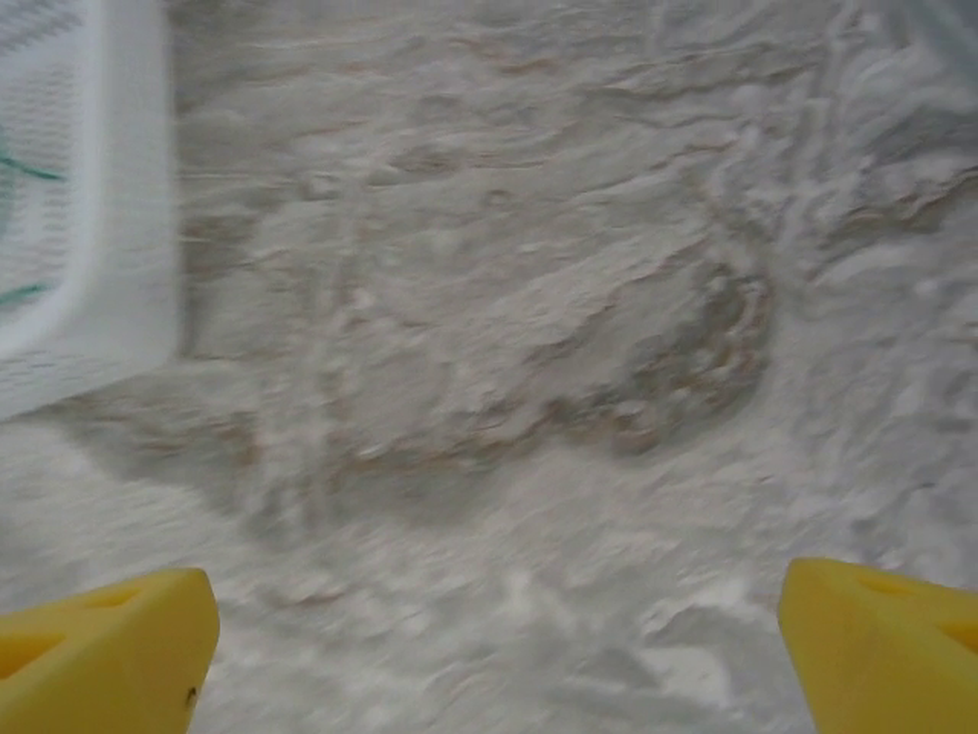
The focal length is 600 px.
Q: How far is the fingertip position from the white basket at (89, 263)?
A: 197 mm.
